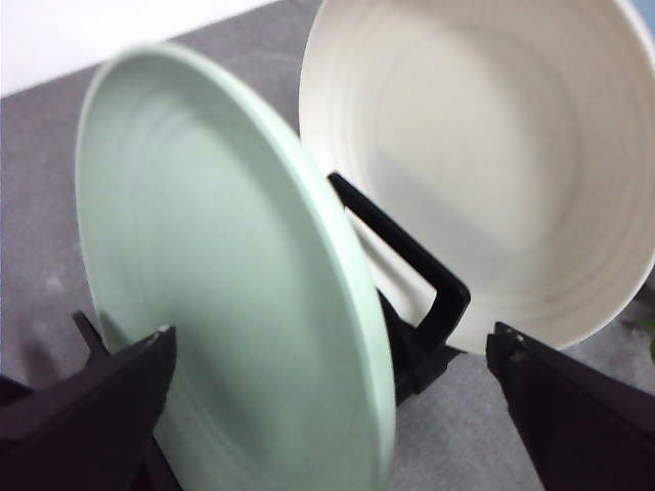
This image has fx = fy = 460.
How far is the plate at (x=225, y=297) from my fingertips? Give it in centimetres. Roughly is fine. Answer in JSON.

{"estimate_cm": 8}

